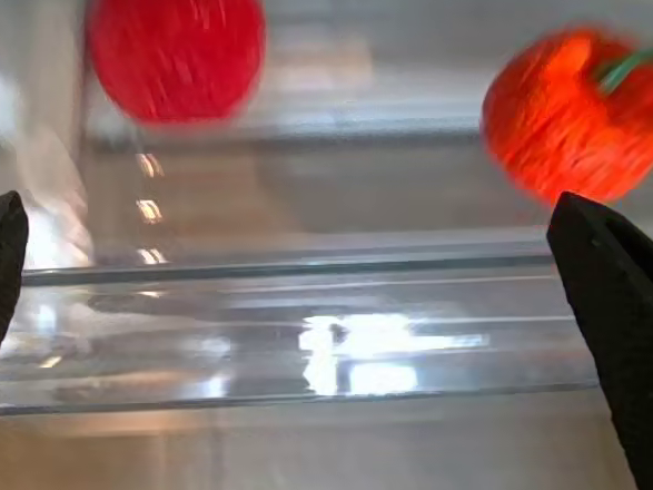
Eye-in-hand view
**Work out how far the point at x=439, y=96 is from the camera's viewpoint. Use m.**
Approximately 0.413 m.

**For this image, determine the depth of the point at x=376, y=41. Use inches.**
15.8 in from the camera.

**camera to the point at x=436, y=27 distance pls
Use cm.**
Close to 40.5 cm.

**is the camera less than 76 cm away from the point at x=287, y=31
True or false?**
True.

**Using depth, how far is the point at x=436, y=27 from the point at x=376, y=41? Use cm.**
About 3.4 cm apart.

